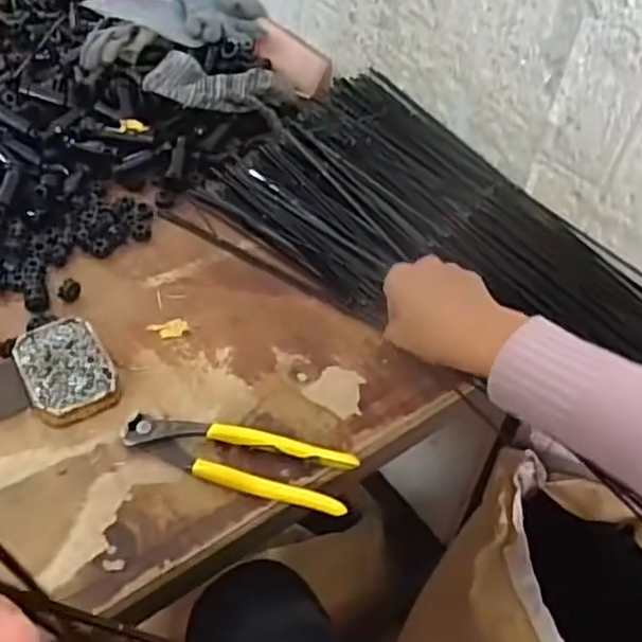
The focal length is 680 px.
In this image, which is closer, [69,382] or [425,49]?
[69,382]

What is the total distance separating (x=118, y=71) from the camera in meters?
0.75

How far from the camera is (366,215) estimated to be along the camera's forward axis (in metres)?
0.64

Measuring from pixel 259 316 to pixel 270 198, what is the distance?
143mm

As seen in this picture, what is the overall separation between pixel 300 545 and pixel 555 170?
810 millimetres

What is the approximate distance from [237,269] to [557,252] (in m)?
0.28

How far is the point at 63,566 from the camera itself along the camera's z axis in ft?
1.42

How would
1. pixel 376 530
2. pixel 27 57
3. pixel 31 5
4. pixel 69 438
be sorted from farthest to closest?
pixel 376 530, pixel 31 5, pixel 27 57, pixel 69 438

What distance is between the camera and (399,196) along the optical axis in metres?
0.64

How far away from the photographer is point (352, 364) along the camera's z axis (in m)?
0.55

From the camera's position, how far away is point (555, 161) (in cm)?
59.9

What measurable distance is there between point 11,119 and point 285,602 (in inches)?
20.74

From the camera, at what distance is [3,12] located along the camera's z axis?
0.91m

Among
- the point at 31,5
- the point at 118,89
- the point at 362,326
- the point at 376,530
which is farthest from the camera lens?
the point at 376,530

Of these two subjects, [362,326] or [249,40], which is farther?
[249,40]

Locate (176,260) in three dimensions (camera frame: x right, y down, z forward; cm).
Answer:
(-13.2, -5.6, 62.5)

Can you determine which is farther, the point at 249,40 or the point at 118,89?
the point at 249,40

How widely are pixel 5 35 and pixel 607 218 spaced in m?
0.74

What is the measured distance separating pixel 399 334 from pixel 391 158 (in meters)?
0.24

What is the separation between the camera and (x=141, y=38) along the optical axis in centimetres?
75.7

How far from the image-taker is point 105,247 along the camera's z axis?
0.62 metres

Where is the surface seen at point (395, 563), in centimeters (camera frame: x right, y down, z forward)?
(11.6, 37.6, 106.1)

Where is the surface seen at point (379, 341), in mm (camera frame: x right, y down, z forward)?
(49, 17, 564)
